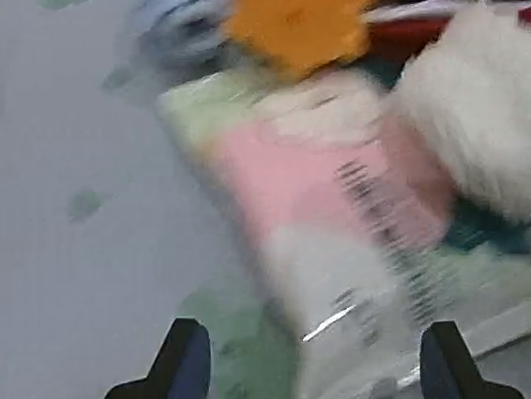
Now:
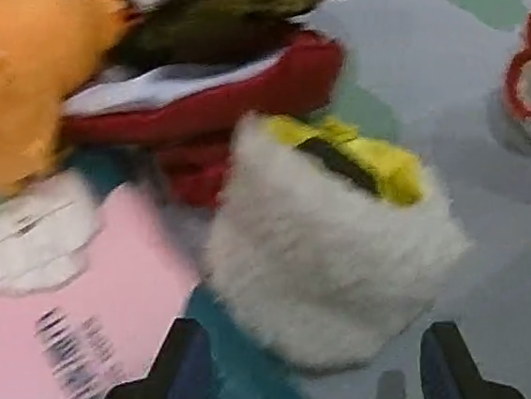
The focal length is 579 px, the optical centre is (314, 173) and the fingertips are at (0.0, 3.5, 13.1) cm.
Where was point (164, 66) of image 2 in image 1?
[444, 2]
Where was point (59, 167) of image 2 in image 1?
[355, 60]
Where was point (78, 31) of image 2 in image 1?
out of view
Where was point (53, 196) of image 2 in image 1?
[344, 82]
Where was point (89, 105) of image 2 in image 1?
[393, 15]
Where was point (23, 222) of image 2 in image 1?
[320, 97]
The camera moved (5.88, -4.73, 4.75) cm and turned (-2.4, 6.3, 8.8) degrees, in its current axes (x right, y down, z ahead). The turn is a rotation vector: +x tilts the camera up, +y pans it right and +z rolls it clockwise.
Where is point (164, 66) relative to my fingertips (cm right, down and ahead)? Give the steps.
In image 1: (444, 2)
Lens distortion: small
With the camera's turn undone = (444, 2) rotated by (2.4, -6.3, -8.8) degrees = (351, -35)
Parallax in x = 351 − 164 = 187 px
Pixels from centre = 351 − 314 = 37 px
Depth = (focal length × move right − pixels from centre × move ahead) ÷ parallax = (579 × 5.88 − 37 × 4.75) ÷ 187 = (3404.52 − 175.75) ÷ 187 = 3228.77 ÷ 187 = 17.3 cm
Right of the camera ≈ -4.6 cm
Down from the camera ≈ -3.3 cm
Offset = (right, down, depth) − fingertips = (-4.6, -3.3, 17.3) − (0.0, 3.5, 13.1) = (-4.6, -6.8, 4.2) cm
Is that point where the fingertips would close? no
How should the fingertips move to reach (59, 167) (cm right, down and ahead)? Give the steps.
In image 1: (355, 60)
Lens distortion: too large to triangulate
Depth ≈ 16.6 cm
Right of the camera ≈ -7.8 cm
Down from the camera ≈ -0.2 cm
Offset = (right, down, depth) − fingertips = (-7.8, -0.2, 16.6) − (0.0, 3.5, 13.1) = (-7.8, -3.7, 3.5) cm
Is that point where the fingertips would close? no
